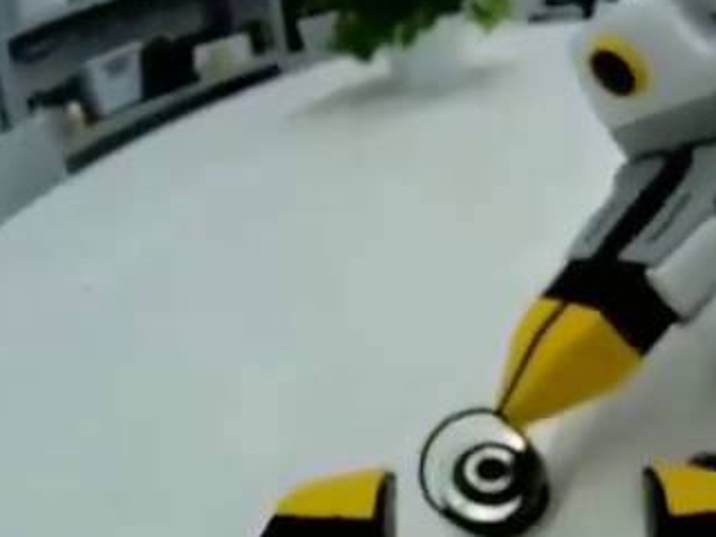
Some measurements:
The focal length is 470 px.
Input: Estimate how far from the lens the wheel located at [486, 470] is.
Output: approx. 16.7 centimeters
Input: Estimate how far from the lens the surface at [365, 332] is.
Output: approx. 28.5 centimeters
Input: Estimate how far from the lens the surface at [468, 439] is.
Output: approx. 20.4 centimeters
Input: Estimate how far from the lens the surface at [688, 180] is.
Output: approx. 13.6 centimeters
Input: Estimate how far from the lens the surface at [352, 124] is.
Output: approx. 67.8 centimeters
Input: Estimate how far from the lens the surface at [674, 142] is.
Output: approx. 15.2 centimeters
